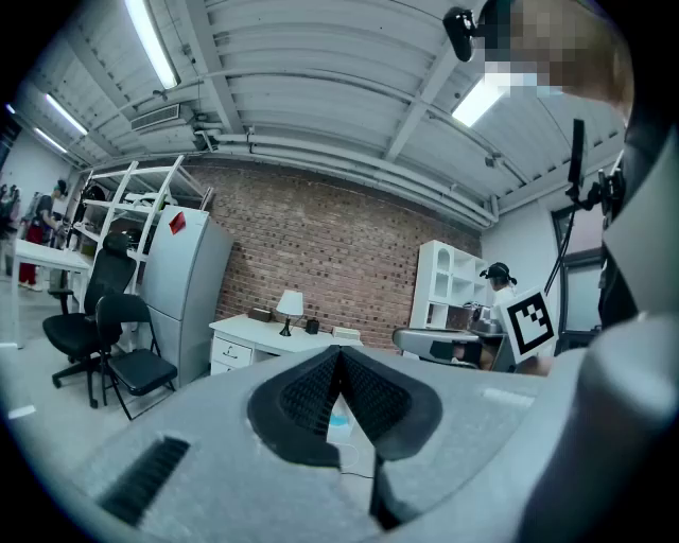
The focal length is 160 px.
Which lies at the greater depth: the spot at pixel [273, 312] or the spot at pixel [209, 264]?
The spot at pixel [273, 312].
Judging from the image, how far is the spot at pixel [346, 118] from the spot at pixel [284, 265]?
5.8 ft.
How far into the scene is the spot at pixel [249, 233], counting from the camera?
5.3 ft.
